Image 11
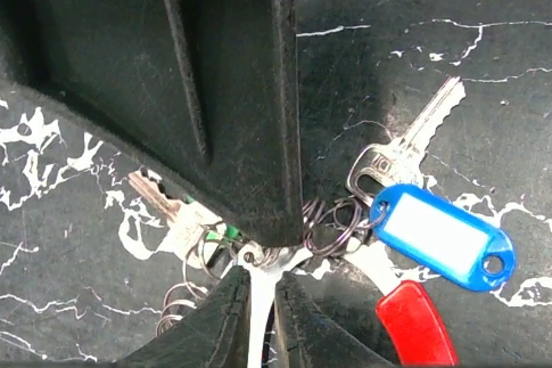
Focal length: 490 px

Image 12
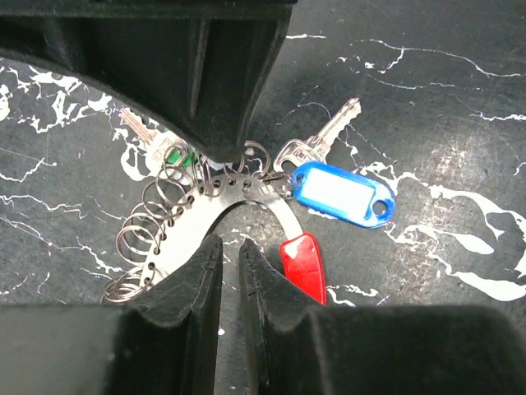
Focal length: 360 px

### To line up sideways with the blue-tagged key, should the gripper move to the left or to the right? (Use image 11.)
right

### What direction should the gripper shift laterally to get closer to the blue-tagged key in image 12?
right

